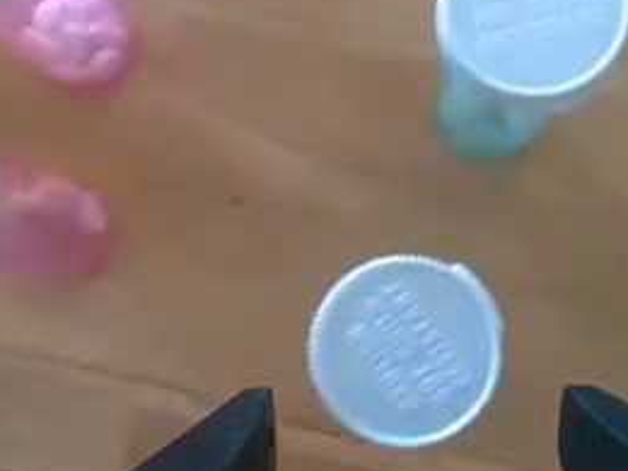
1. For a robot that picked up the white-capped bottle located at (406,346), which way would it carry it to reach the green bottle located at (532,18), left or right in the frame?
right
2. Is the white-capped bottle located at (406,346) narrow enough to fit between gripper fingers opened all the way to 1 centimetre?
nope
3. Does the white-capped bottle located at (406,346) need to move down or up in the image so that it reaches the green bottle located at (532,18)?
up
